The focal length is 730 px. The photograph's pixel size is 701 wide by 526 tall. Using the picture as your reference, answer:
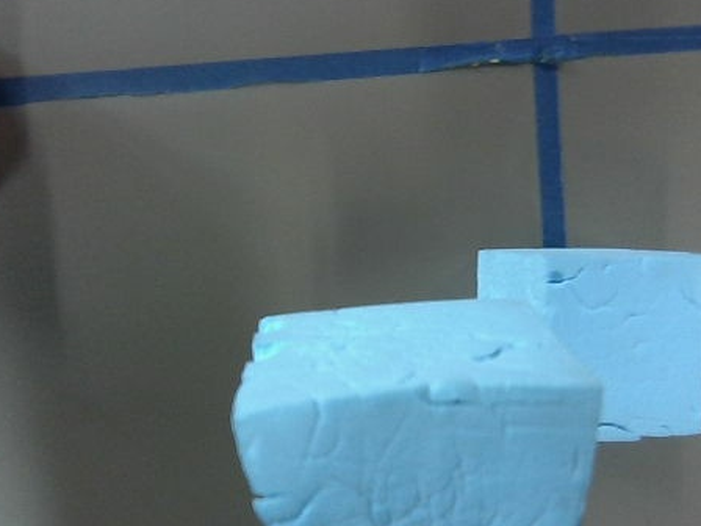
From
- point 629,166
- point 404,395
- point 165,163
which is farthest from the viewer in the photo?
point 629,166

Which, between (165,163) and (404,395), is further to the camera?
(165,163)

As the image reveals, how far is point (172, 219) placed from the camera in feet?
0.913

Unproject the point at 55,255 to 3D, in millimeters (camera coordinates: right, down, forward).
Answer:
(-110, -3, 275)

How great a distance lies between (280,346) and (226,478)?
0.173 m

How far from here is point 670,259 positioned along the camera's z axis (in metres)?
0.238

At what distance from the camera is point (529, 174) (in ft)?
0.964

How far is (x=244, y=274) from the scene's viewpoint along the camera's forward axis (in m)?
0.285

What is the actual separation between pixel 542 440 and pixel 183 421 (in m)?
0.196

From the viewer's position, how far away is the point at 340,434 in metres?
0.123

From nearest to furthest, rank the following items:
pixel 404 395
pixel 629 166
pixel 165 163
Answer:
1. pixel 404 395
2. pixel 165 163
3. pixel 629 166

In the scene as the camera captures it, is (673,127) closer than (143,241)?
No

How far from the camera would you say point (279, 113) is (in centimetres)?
27.8

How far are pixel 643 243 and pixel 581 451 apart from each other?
0.663 ft

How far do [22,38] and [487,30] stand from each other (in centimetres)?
17.1

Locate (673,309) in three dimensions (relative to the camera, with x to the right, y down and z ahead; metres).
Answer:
(0.107, 0.015, 0.240)

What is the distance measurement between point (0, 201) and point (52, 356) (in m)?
0.060

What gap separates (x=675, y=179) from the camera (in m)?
0.303

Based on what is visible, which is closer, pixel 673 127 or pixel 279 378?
pixel 279 378

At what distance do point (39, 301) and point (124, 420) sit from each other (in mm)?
56

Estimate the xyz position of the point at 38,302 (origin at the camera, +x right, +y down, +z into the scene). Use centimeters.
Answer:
(-11.7, 1.5, 27.6)

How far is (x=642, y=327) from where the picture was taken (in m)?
0.239

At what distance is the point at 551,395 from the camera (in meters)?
0.123
